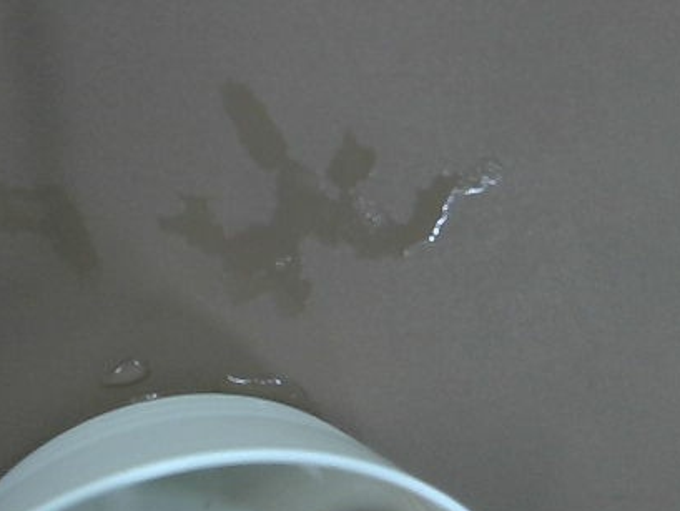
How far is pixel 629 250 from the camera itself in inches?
7.00

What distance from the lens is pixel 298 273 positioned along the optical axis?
15.5 cm

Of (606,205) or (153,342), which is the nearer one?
(153,342)

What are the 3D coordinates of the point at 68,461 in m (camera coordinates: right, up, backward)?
(-0.045, -0.034, -0.126)

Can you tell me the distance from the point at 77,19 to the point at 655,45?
0.116 metres

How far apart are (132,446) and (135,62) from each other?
0.218ft

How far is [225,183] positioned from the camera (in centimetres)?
14.5

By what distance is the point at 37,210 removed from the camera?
0.446 ft

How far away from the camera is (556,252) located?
172 mm

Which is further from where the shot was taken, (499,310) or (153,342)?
(499,310)

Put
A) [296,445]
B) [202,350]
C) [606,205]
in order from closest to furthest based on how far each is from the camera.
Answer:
[296,445], [202,350], [606,205]

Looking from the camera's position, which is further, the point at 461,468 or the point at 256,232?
the point at 461,468

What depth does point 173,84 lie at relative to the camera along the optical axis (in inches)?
5.42

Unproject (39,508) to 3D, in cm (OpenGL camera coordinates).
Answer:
(-4.3, -3.6, -10.6)

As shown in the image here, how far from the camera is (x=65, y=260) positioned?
140 mm

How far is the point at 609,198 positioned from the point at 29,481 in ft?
0.425

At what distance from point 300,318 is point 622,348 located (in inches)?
3.09

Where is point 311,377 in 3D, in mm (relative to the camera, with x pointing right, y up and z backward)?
(-6, -25, -162)

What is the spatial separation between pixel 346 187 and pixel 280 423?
0.048 m

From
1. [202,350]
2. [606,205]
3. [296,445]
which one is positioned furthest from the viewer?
[606,205]

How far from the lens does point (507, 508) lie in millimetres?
187

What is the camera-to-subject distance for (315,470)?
162 mm

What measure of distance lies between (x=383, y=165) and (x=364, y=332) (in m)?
0.035
